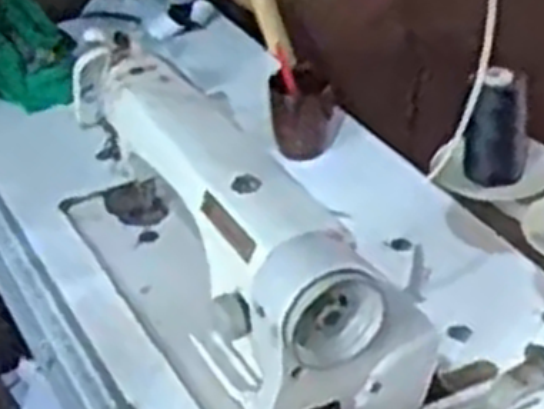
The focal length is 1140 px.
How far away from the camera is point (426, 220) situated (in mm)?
1386

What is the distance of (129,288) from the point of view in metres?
1.35

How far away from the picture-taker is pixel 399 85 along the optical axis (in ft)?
6.23

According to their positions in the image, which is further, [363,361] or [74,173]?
[74,173]

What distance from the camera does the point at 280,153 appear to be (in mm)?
1461

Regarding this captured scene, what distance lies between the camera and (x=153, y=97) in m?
1.23

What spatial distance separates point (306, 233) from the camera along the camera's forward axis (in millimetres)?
1018

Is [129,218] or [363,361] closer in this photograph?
[363,361]

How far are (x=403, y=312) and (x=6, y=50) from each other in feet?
2.72

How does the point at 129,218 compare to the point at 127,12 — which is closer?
the point at 129,218

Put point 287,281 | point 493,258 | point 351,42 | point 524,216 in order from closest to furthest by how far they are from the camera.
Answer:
point 287,281, point 524,216, point 493,258, point 351,42

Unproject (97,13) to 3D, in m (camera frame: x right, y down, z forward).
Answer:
(-0.290, -0.318, 1.871)

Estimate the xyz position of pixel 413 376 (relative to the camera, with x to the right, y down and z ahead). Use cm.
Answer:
(13.1, 16.1, 108.8)

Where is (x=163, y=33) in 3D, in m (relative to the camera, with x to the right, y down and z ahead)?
(-0.171, -0.270, 1.787)

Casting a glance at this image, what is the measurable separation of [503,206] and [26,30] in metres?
0.84

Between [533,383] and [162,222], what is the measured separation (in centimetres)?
49.3

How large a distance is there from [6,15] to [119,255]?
0.48m

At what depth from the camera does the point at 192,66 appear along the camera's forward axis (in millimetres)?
1704

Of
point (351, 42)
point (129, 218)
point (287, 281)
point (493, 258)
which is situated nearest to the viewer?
point (287, 281)

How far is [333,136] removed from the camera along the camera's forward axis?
150.9 centimetres

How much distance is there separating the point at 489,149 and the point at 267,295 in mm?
294

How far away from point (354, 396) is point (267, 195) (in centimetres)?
20.1

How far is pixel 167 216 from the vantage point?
1.40 meters
